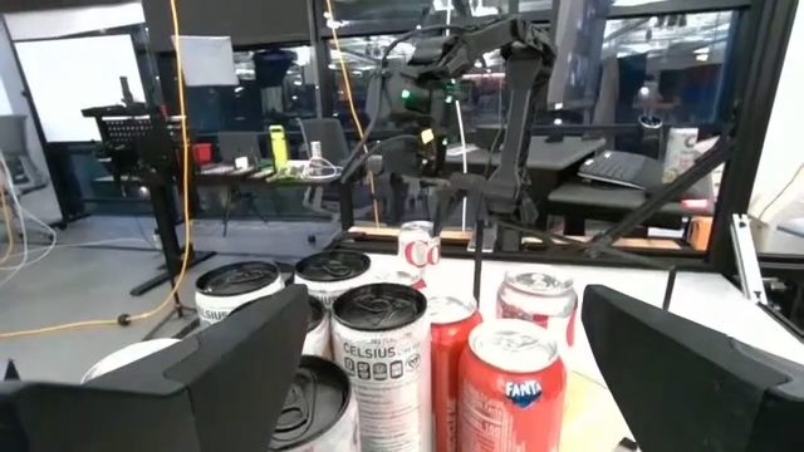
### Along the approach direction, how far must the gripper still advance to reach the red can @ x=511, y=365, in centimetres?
9.5 cm

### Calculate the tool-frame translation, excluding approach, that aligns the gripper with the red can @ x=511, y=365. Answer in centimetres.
5.0 cm right; 9.7 cm down

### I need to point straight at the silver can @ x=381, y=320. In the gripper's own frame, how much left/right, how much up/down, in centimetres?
2.4 cm left; 6.6 cm down

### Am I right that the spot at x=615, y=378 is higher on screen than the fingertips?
no

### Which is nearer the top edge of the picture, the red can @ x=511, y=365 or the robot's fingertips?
the robot's fingertips

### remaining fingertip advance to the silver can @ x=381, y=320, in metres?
0.093 m

